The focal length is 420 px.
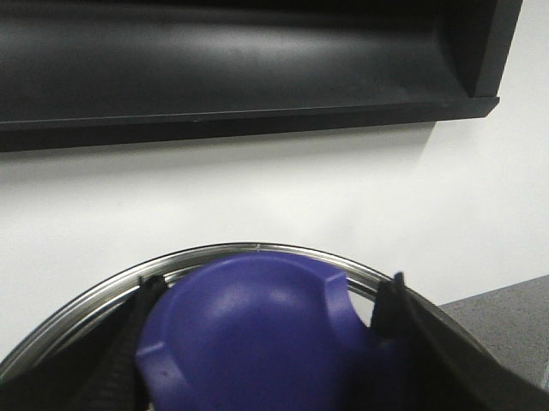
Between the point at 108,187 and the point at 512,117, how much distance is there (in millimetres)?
508

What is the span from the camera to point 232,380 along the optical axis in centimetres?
8.8

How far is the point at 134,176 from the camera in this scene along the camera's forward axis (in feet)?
1.292

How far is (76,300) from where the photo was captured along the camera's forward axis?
0.503 ft

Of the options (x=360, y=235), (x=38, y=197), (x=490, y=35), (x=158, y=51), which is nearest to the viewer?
(x=158, y=51)

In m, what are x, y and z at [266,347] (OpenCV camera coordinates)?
(-0.002, 0.036, 0.094)

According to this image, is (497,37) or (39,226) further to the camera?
(497,37)

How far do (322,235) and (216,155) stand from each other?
0.556ft

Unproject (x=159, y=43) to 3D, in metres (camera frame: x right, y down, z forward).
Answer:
(-0.092, -0.114, 0.336)

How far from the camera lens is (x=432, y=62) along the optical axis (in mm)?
442

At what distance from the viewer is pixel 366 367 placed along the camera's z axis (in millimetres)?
88

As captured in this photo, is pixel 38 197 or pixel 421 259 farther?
pixel 421 259

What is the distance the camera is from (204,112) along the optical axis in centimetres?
33.9

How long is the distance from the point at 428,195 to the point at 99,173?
0.397m

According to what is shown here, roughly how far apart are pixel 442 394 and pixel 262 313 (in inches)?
1.64

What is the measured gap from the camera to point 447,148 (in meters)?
0.537

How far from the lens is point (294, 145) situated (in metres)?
0.452
